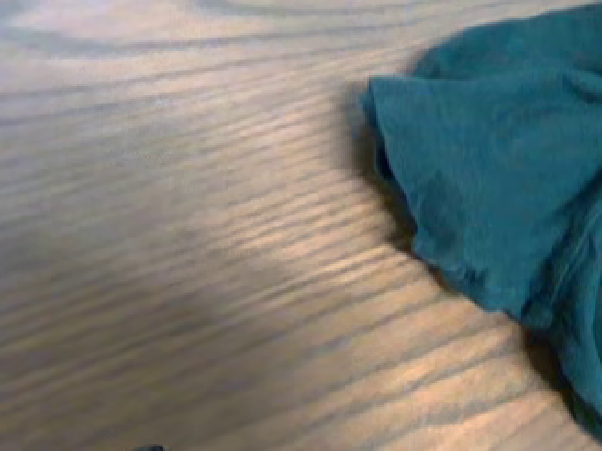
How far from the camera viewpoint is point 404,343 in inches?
9.04

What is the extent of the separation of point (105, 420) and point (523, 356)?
15.8cm

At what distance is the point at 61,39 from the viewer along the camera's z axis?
280mm

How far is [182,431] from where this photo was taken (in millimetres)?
204

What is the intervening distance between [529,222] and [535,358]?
0.188 feet

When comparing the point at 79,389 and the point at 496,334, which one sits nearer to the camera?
the point at 79,389

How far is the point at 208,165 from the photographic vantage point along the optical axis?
258 mm

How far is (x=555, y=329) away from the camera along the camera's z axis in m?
0.223

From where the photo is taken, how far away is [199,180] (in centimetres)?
25.4

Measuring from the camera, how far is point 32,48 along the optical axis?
275 millimetres

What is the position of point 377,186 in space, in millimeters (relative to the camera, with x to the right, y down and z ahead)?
(35, -17, 266)

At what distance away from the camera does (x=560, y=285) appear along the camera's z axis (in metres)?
0.222

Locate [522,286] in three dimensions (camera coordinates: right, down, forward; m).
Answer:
(0.088, 0.024, 0.225)

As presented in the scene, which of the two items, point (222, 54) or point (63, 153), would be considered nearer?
point (63, 153)

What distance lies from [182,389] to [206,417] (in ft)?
0.042

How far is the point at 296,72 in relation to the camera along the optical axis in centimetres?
29.1

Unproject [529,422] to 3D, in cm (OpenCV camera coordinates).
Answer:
(8.9, 7.8, 21.9)

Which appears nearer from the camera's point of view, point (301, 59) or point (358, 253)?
point (358, 253)

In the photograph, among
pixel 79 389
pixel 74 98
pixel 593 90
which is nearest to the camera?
pixel 79 389

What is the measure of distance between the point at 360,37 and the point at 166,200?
135mm

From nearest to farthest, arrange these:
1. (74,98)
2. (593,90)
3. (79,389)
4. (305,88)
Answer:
(79,389) < (593,90) < (74,98) < (305,88)

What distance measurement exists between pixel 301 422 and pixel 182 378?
0.044 m

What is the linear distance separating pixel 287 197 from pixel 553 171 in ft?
0.364
